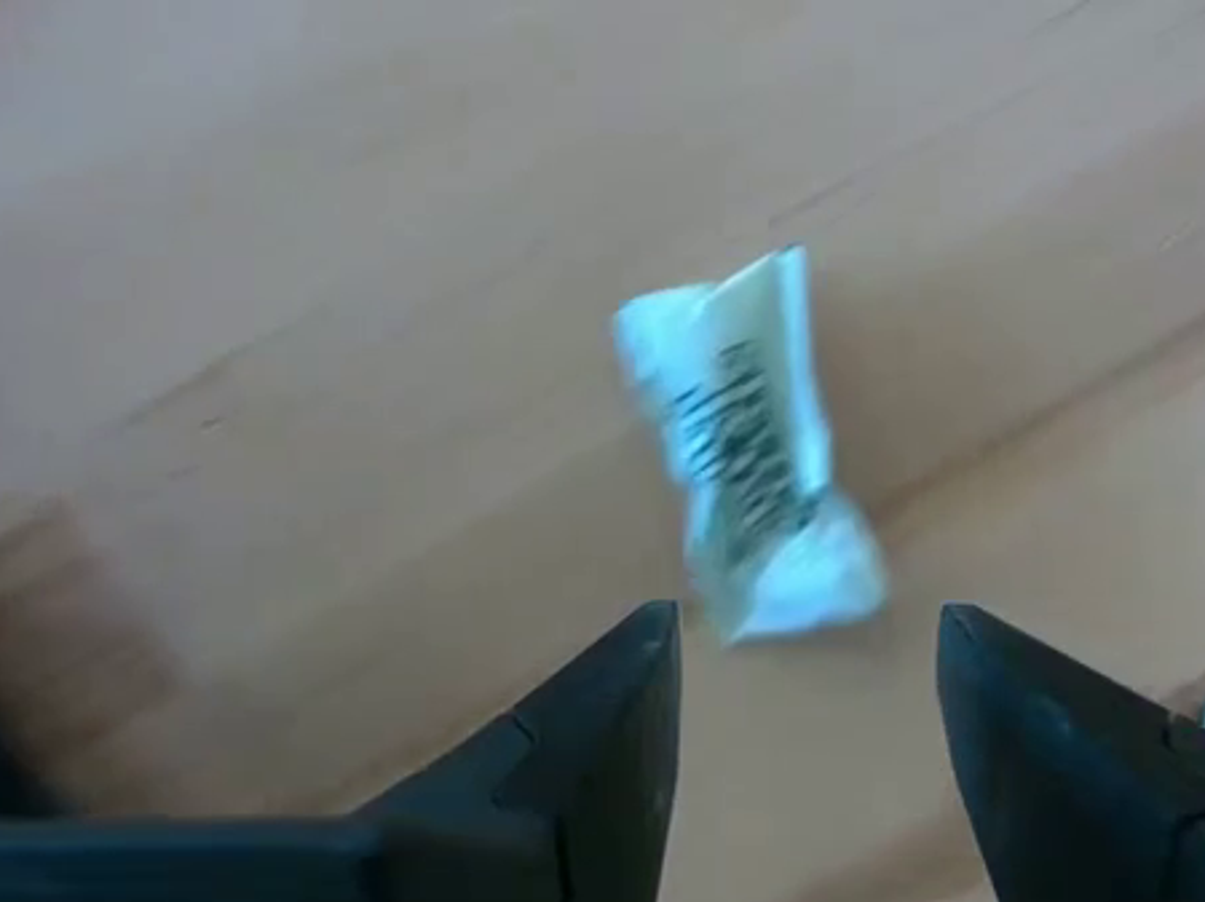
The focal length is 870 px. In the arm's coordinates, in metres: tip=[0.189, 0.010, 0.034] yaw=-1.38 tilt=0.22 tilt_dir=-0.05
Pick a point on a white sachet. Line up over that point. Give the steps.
White sachet: at (783, 552)
Going straight down, the gripper lands at: (788, 587)
Error right in the picture ≈ -0.001 m
Error up in the picture ≈ 0.005 m
Picture right, in the arm's axes = (cos(yaw), sin(yaw)) = (cos(-1.38), sin(-1.38)) = (0.190, -0.982)
Picture up, in the arm's axes = (-sin(yaw), cos(yaw)) = (0.982, 0.190)
Move = error right × picture right + error up × picture up = -0.001 × (0.190, -0.982) + 0.005 × (0.982, 0.190) = (0.005, 0.002) m
Target = tip + move = (0.189, 0.010) + (0.005, 0.002) = (0.194, 0.012) m
Distance to move = √(0.005² + 0.002²) = 0.005 m
Already lined up (within 0.02 m)? 0.005 < 0.02, so yes
